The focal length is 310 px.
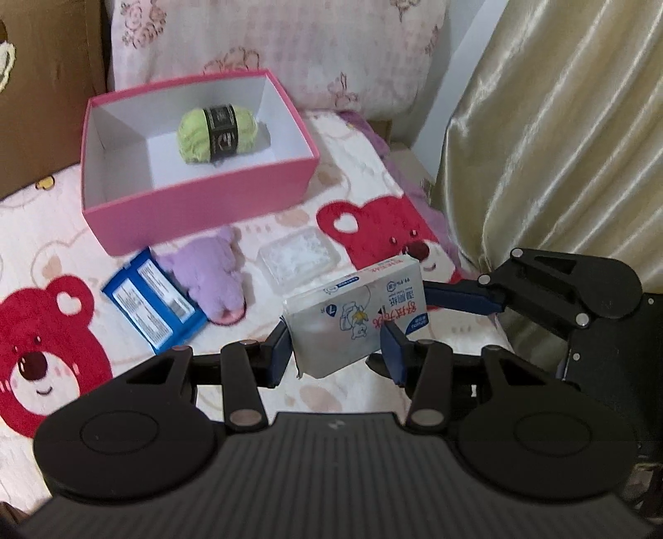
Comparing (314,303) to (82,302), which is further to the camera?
(82,302)

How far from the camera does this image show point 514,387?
0.064 metres

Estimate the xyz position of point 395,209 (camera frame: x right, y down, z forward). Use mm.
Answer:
(104, -81, 502)

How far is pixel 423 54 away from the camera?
1.637 feet

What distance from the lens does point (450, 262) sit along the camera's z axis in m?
0.490

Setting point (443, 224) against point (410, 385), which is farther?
point (443, 224)

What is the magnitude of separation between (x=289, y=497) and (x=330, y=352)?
0.099m

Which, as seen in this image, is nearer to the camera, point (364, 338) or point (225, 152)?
point (364, 338)

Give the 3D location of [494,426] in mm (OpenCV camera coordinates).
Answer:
(35, 36, 53)

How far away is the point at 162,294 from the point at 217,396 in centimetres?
13.4

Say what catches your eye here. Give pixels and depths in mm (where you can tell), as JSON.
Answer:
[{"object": "purple plush", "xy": [211, 273], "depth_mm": 341}, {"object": "clear plastic case", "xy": [298, 258]}, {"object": "pink box", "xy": [199, 207], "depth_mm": 336}, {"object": "green yarn ball", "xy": [218, 135], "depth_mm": 390}, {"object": "gold curtain", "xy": [559, 145], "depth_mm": 523}, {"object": "blue packet", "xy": [153, 299], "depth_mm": 320}]

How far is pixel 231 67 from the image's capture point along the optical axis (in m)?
0.390

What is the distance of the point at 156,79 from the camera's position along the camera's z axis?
1.117 ft

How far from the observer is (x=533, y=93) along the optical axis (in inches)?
19.57

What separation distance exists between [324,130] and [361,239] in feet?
0.719

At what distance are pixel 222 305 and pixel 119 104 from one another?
1.077ft

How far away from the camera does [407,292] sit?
0.151m

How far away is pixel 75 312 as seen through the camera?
11.06 inches
